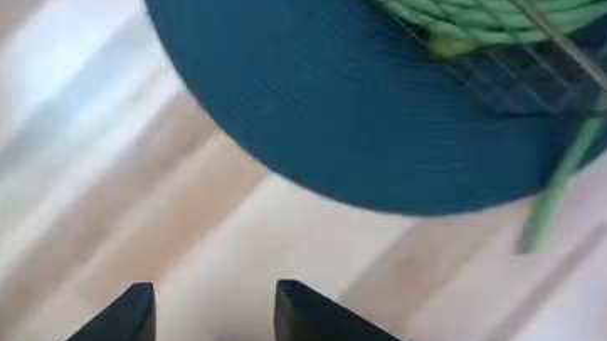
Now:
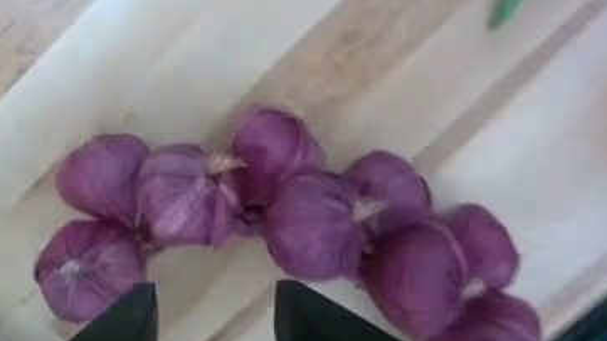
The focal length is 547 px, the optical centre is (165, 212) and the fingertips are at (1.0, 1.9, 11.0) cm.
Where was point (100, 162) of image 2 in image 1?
out of view
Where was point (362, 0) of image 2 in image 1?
[417, 234]
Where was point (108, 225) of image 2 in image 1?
out of view
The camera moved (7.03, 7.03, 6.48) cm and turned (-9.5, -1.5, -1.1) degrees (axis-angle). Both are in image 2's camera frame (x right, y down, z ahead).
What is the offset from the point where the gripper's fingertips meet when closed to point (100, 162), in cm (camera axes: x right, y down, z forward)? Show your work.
Match in image 1: out of view, so can't triangulate
Depth ≈ 25.3 cm
Right of the camera = (x - centre x) × depth / focal length = (100 - 165) × 25.3 / 547 = -3.0 cm
Down from the camera = (y - centre y) × depth / focal length = (162 - 212) × 25.3 / 547 = -2.3 cm
Offset = (right, down, depth) - fingertips = (-3.0, -2.3, 25.3) - (1.0, 1.9, 11.0) = (-4.0, -4.2, 14.3) cm
Between the fingers? no
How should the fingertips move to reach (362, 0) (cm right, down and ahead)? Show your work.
Match in image 1: (417, 234)
Lens distortion: small
Without the rotation = (417, 234) rotated by (9.5, 1.5, 1.1) degrees = (437, 148)
Shift in y = 148 - 0 = 148 px
Pixels from centre = 148 - 212 = -64 px
Depth = (focal length × move down - pixels from centre × move ahead) / shift = (547 × 7.03 - (-64) × 6.48) / 148 = (3845.41 - (-414.72)) / 148 = 4260.13 / 148 = 28.8 cm
Right of the camera ≈ 10.5 cm
Down from the camera ≈ -11.3 cm
Offset = (right, down, depth) - fingertips = (10.5, -11.3, 28.8) - (1.0, 1.9, 11.0) = (9.5, -13.2, 17.8) cm
Between the fingers? no
